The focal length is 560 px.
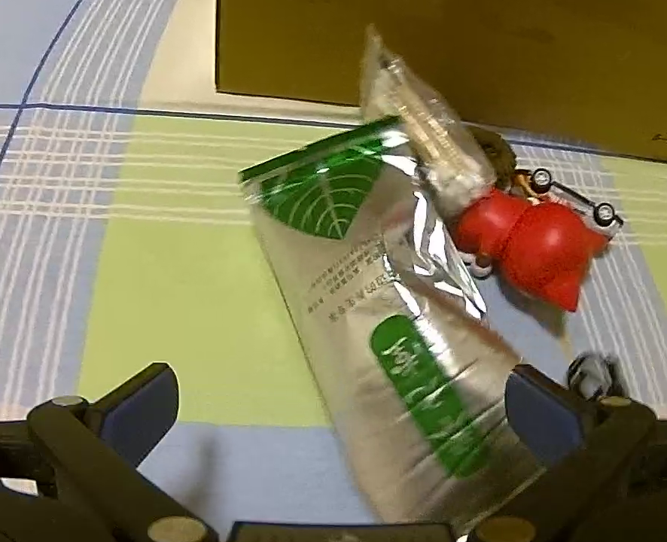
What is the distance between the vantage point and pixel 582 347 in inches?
9.80

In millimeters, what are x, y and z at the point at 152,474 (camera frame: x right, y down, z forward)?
(-66, 75, 190)

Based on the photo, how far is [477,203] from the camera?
0.249 metres

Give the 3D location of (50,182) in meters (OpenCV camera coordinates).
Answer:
(-0.140, -0.042, 0.251)

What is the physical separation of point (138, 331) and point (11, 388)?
0.060m

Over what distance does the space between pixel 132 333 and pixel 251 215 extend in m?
0.072

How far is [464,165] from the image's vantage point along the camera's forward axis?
9.78 inches

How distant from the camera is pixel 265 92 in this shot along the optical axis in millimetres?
299

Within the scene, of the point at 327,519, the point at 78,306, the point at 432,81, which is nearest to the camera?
the point at 327,519

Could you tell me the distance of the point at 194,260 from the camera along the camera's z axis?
0.243m

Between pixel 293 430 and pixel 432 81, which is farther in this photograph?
pixel 432 81

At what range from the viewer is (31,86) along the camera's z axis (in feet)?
0.925

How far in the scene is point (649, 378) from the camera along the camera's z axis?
0.244 meters

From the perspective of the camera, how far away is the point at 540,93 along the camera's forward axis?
11.57 inches

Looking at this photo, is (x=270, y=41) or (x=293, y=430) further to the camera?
(x=270, y=41)

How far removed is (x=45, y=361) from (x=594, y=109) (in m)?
0.320

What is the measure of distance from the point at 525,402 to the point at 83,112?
10.47 inches
